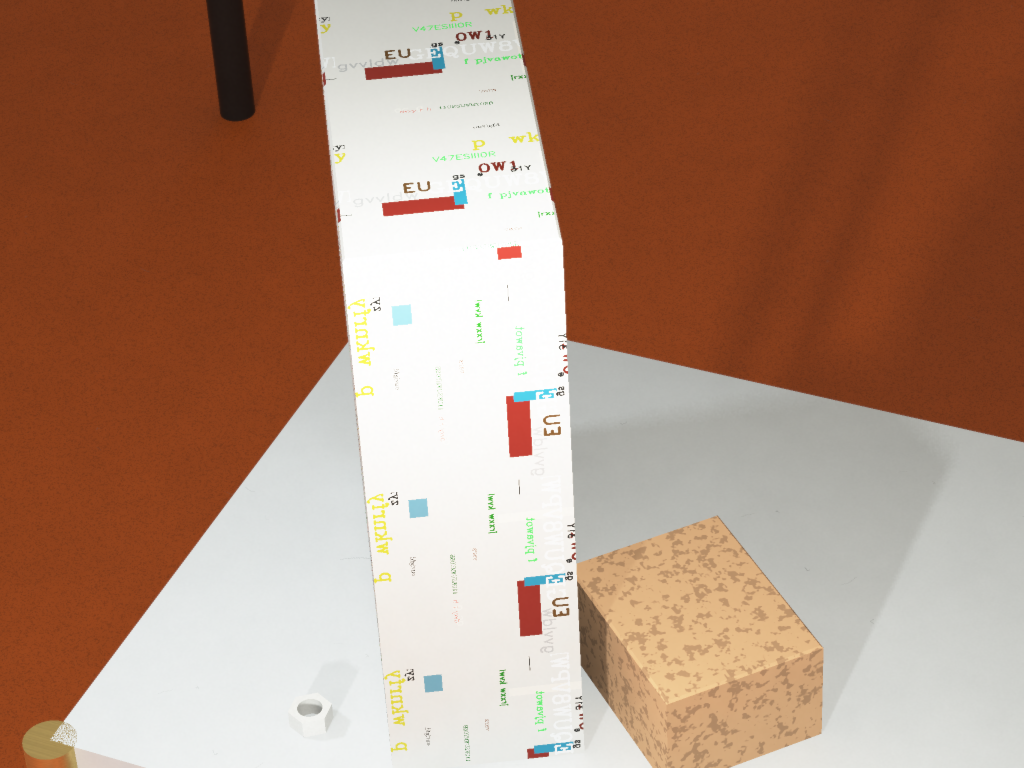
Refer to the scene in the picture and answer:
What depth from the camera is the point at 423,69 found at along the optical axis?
951mm

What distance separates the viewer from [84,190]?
2373mm

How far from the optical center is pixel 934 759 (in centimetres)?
99.7

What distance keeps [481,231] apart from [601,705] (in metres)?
0.209

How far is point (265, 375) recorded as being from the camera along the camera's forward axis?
2.182m

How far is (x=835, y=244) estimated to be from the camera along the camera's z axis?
227.4 centimetres

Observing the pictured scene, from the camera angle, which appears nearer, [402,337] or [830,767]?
[402,337]

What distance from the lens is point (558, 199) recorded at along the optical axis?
2335 millimetres

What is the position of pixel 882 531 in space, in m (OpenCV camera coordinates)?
(0.130, 0.052, 1.085)

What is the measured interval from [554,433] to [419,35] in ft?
0.453

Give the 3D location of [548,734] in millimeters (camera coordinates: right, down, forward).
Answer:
(12, 113, 999)

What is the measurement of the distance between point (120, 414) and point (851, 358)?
51.3cm

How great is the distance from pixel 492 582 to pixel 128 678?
157mm

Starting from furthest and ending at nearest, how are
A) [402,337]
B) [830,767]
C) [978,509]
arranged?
[978,509] > [830,767] > [402,337]

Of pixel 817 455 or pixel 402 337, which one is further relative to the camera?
pixel 817 455

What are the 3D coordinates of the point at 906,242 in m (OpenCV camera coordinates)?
(0.290, -0.104, 2.272)

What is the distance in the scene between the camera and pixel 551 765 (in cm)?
100.3

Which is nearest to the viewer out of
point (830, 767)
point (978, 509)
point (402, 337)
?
point (402, 337)

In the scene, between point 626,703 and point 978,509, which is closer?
point 626,703

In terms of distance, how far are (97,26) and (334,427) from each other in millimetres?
1477

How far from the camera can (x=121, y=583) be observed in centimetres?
201.6

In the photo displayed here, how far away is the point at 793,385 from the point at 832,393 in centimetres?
2.8

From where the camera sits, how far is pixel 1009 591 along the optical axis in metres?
1.058
